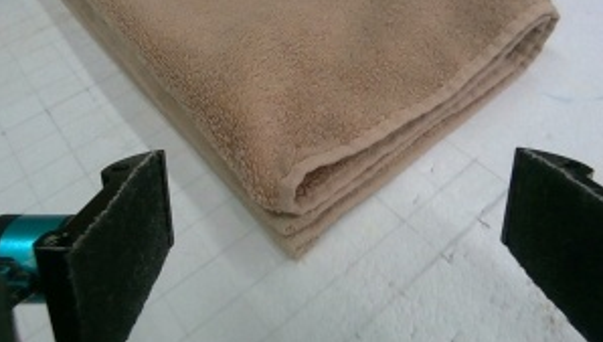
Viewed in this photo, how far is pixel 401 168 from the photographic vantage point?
0.655 feet

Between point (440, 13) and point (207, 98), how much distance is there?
0.121 m

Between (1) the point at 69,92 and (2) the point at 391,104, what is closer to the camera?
(2) the point at 391,104

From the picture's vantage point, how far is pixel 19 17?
29.2 cm

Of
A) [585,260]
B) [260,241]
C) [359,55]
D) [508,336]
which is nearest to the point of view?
[585,260]

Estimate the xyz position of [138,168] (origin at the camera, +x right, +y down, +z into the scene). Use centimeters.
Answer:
(-3.3, 0.0, 8.8)

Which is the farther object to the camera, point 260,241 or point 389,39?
point 389,39

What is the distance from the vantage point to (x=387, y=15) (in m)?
0.221

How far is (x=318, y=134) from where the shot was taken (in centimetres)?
18.0

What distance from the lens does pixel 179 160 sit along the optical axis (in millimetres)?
210

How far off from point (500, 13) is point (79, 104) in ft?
0.722

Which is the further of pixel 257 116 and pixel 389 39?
pixel 389 39

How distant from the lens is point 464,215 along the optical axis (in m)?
0.185

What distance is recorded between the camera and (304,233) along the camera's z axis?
17.7cm

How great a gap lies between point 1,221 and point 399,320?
13.0cm

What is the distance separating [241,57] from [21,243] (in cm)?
14.6

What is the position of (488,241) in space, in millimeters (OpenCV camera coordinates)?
(74, 28, 177)

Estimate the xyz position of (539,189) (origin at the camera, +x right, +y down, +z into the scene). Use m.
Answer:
(0.048, 0.004, 0.090)

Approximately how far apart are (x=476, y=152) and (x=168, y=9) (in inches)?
6.89

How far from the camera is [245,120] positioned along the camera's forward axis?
0.181 meters

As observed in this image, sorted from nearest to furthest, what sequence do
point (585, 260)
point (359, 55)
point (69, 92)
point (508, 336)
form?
1. point (585, 260)
2. point (508, 336)
3. point (359, 55)
4. point (69, 92)

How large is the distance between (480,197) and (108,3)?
221 mm

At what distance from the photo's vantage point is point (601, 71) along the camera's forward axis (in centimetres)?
23.2
